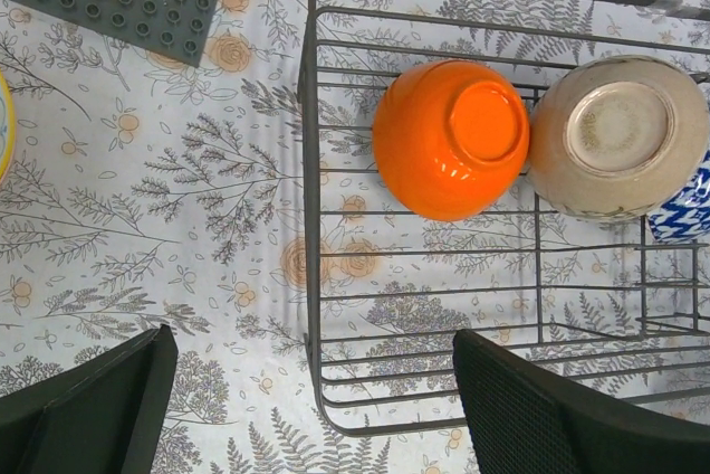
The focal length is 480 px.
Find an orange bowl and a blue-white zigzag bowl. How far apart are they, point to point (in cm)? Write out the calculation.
Orange bowl: at (451, 138), depth ≈ 30.4 cm
Blue-white zigzag bowl: at (708, 185), depth ≈ 32.9 cm
Difference across the image ≈ 18.8 cm
Depth difference = 32.9 − 30.4 = 2.5 cm
Straight-line distance = √(difference across the image² + depth difference²) = √(18.8² + 2.5²) = 19.0 cm
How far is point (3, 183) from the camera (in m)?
0.31
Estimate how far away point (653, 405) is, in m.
0.44
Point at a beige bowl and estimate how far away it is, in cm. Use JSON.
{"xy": [617, 136], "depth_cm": 29.7}
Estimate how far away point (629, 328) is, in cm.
43.6
